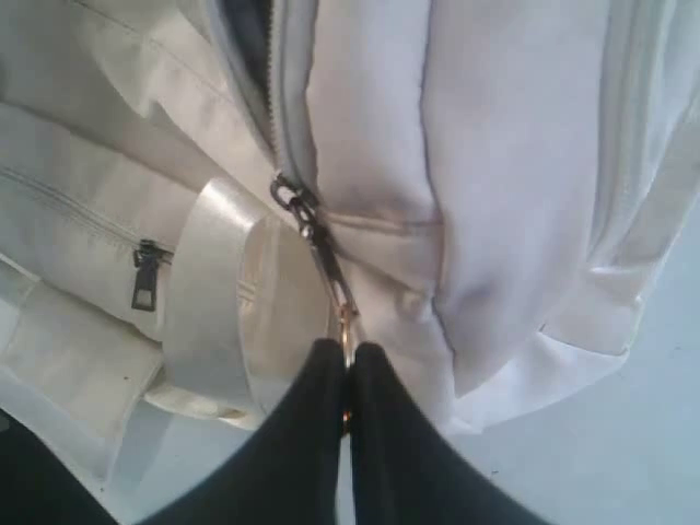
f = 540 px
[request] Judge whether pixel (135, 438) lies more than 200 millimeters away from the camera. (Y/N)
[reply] Y
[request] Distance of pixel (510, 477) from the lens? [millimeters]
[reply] Pixel (510, 477) sits about 267 millimeters away.
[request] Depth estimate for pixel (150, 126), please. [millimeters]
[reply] The depth is 273 millimeters.
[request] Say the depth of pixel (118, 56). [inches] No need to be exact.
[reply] It's 11 inches away.
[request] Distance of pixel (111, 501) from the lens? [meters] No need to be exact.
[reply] Pixel (111, 501) sits about 0.32 meters away.
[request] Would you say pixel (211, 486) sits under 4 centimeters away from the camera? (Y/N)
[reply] N
